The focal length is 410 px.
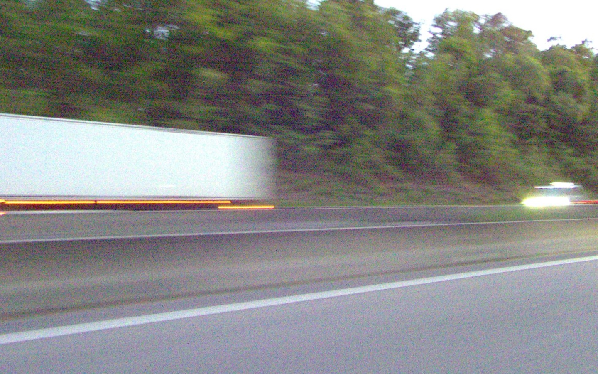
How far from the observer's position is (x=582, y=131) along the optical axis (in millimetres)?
69177

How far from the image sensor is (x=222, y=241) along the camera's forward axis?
593 centimetres

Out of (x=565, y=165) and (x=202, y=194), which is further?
(x=565, y=165)

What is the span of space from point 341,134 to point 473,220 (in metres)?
34.3

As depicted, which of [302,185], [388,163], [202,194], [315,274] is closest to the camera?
[315,274]

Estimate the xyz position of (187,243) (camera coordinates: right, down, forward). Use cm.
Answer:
(-157, 76, 571)

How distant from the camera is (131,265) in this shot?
5.27m

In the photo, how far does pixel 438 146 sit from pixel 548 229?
4425cm

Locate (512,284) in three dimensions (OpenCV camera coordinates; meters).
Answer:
(3.58, 1.57, 6.88)

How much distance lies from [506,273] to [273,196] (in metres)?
12.5

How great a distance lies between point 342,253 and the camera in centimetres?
704

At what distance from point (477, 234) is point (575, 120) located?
74928 millimetres

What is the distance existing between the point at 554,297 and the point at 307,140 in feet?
116

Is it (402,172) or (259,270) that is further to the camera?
(402,172)

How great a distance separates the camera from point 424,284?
6.75 m

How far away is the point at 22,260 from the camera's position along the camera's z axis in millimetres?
4675

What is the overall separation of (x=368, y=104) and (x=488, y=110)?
15682 millimetres

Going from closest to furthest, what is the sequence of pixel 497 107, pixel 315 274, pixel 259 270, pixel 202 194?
pixel 259 270, pixel 315 274, pixel 202 194, pixel 497 107

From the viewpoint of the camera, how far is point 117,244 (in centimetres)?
521

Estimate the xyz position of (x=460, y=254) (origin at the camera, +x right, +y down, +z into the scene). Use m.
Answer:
(3.35, 1.36, 8.49)

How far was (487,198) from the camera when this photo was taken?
47.9 meters

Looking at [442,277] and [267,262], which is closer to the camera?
[267,262]

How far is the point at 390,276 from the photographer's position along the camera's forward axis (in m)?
7.27
